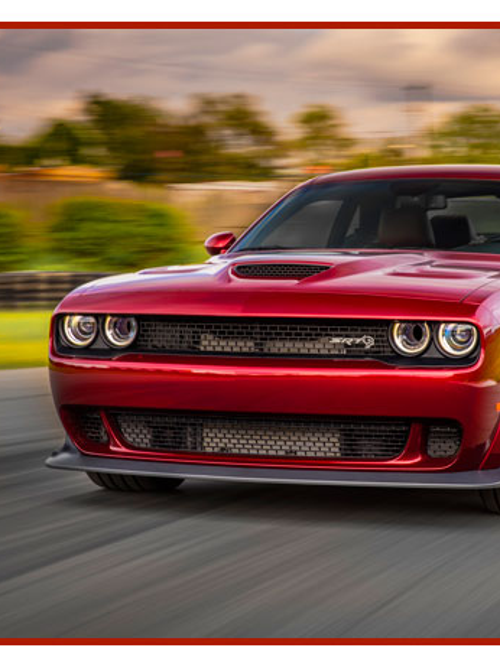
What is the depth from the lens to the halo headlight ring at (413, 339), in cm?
513.7
